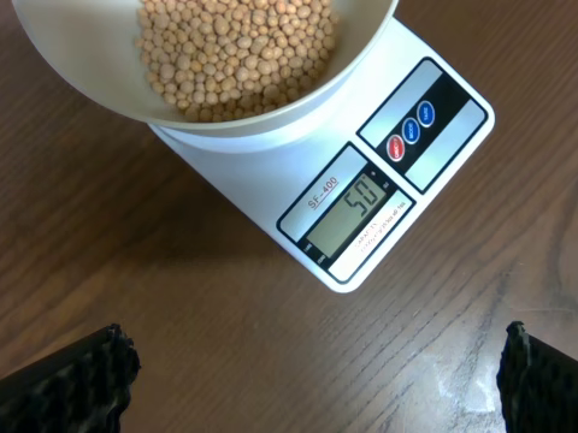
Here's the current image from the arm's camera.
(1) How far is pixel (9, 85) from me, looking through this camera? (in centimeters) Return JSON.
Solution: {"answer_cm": 27.8}
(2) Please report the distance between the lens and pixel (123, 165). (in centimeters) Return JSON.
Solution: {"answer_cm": 26.6}
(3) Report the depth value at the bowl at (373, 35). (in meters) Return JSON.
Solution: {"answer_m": 0.158}
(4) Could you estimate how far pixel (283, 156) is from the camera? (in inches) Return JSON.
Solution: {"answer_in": 9.3}
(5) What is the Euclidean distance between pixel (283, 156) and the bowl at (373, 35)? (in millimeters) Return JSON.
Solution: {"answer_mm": 96}
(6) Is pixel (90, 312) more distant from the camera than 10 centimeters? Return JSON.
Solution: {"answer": true}
